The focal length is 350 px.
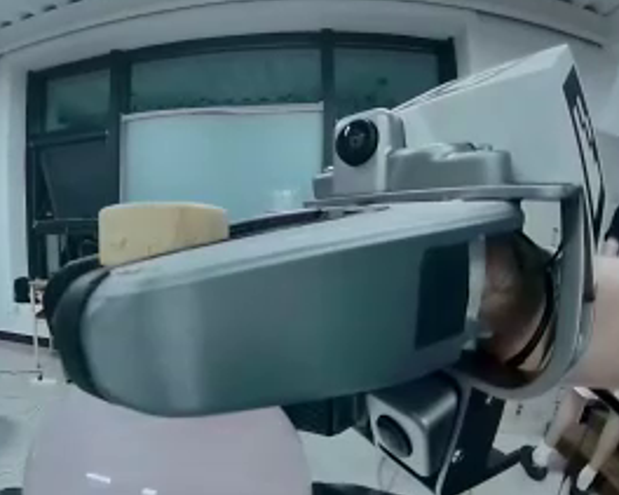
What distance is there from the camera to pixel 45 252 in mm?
2653

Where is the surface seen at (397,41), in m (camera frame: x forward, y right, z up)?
(2.729, 0.737, 1.543)

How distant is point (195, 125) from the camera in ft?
8.791

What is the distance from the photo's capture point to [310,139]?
272.3 cm

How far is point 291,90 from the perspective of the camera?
274.2 centimetres

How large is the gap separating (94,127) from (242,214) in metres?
1.491

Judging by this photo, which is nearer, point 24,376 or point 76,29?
point 24,376

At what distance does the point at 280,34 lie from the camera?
2.677m

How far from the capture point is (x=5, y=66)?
2224mm

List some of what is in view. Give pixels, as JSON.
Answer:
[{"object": "cap", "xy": [165, 226]}]

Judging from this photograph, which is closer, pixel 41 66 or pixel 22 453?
pixel 22 453

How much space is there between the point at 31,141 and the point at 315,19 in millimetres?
2562

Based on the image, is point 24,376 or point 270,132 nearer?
point 24,376

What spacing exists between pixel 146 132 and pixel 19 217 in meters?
1.378

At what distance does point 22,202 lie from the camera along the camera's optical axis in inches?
96.75

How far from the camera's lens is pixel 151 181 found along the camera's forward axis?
8.785 ft

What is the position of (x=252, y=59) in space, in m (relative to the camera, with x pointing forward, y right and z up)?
(2.717, -0.360, 1.476)

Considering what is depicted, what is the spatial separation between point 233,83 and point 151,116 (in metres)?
0.701
